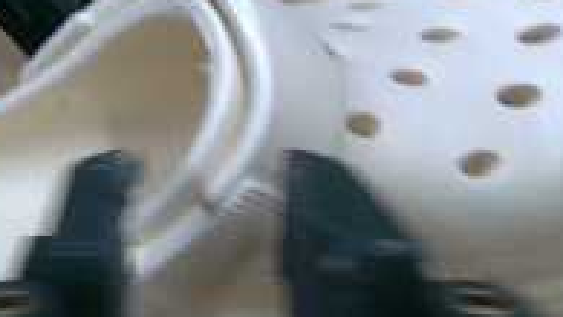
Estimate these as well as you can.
How far away does the folded heel strap located at [223, 96] sit from the point where this was shot?
Answer:
117 mm
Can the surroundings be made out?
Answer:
Hardly, as the close-up view shows only a small dark and brownish patch in the top left corner.
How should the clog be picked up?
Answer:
Close the fingers gently on an edge of the opening so the clog isn't squashed.
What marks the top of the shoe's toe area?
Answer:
Scattered round holes
